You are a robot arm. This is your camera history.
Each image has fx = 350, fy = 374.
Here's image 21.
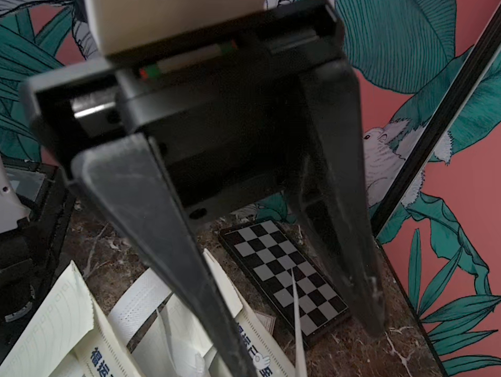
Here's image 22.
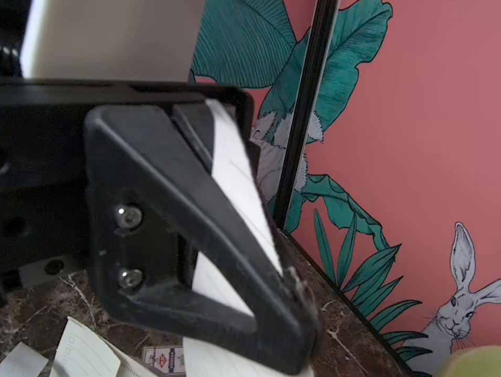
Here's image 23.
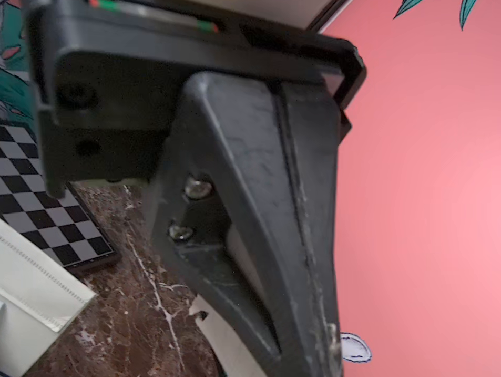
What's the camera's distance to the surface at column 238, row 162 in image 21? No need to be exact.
From the lens, the surface at column 238, row 162 in image 21 is about 6 inches away.
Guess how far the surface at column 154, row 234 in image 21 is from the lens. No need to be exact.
The distance from the camera to the surface at column 154, row 234 in image 21 is 4 inches.
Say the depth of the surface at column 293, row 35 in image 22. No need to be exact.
The surface at column 293, row 35 in image 22 lies at roughly 32 inches from the camera.
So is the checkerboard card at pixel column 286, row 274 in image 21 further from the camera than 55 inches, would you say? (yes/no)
no
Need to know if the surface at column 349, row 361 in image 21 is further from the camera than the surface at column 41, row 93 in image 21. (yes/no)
yes
